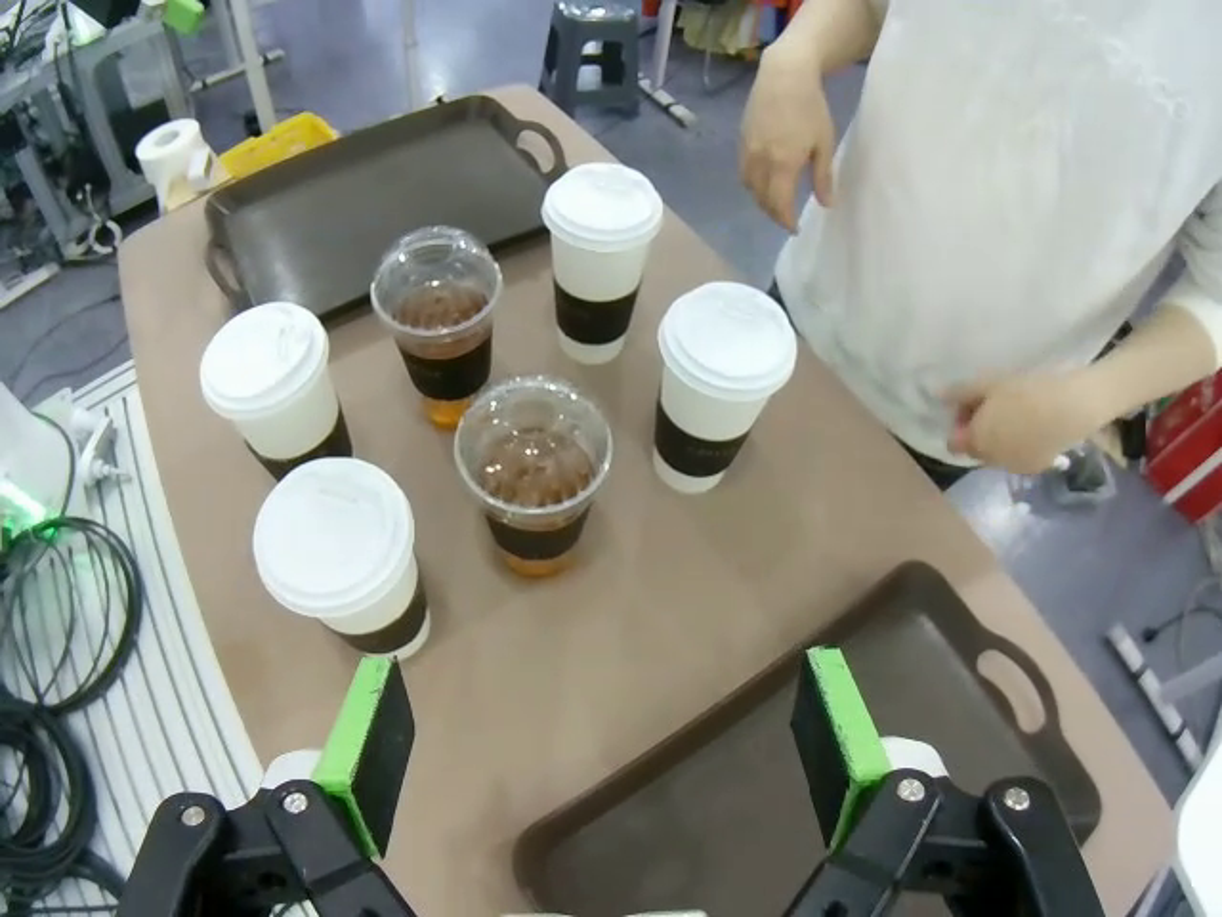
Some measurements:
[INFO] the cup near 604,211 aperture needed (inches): 2.9
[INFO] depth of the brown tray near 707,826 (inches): 16.9
